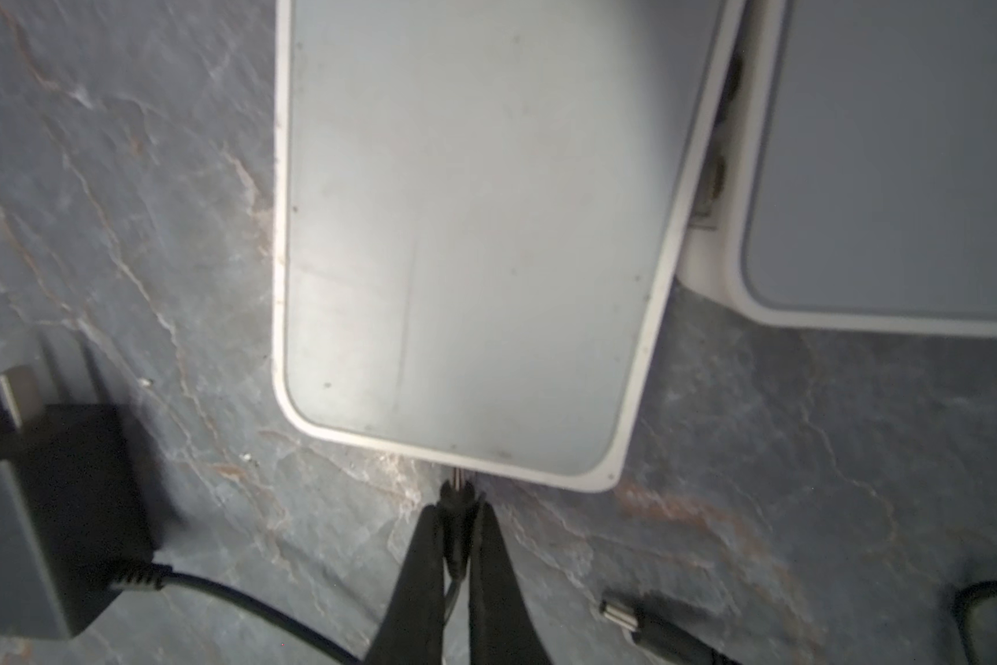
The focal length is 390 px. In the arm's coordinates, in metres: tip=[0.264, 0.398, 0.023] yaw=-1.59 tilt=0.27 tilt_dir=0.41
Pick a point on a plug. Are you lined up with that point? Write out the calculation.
Plug: pixel (20, 487)
Spot straight below the gripper: (451, 498)
Offset right in the picture ≈ -0.100 m
Offset up in the picture ≈ 0.011 m
Picture right, in the arm's axes = (cos(yaw), sin(yaw)) = (cos(-1.59), sin(-1.59)) = (-0.019, -1.000)
Picture up, in the arm's axes = (-sin(yaw), cos(yaw)) = (1.000, -0.019)
Move = offset right * picture right + offset up * picture up = -0.100 * (-0.019, -1.000) + 0.011 * (1.000, -0.019) = (0.013, 0.100) m
Goal = tip + move = (0.264, 0.398) + (0.013, 0.100) = (0.277, 0.498) m
Length of the move = sqrt(0.013^2 + 0.100^2) = 0.101 m
Lined up (within 0.02 m)? 0.101 >= 0.02, so no
